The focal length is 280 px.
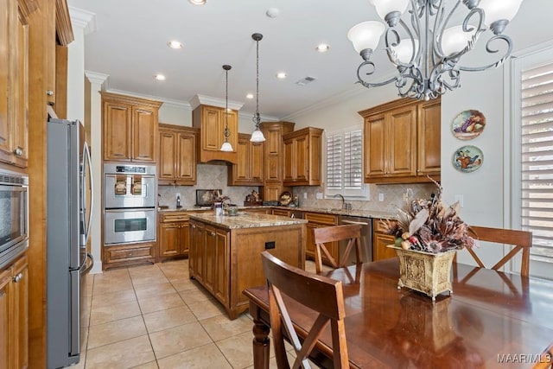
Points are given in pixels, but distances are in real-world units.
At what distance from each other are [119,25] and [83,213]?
2082 mm

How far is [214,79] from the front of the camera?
4.39m

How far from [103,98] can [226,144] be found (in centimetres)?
207

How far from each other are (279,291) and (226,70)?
3.72 m

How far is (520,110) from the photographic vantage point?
7.91 feet

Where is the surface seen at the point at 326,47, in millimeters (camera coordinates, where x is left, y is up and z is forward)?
(-597, 1650, 3379)

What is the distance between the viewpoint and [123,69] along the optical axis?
13.2 ft

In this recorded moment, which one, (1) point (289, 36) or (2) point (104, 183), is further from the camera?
(2) point (104, 183)

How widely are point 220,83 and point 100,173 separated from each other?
229 centimetres

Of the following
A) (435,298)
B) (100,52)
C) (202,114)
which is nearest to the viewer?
(435,298)

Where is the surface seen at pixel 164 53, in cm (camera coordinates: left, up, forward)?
(141, 166, 355)

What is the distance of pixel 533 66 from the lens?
94.0 inches

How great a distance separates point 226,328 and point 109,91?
4.43 metres

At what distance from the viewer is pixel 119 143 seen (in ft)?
14.3

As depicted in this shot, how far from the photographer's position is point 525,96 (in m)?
2.39

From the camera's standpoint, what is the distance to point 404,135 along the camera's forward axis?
3646mm

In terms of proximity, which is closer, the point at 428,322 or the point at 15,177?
the point at 428,322

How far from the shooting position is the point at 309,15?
9.11ft

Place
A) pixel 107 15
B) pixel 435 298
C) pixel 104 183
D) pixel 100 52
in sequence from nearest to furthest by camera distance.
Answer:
pixel 435 298 → pixel 107 15 → pixel 100 52 → pixel 104 183

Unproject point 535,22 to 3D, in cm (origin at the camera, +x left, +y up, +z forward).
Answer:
(-224, 140, 243)

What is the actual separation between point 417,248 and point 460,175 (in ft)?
6.33

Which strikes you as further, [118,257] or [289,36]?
[118,257]

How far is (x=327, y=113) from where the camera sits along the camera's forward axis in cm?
541
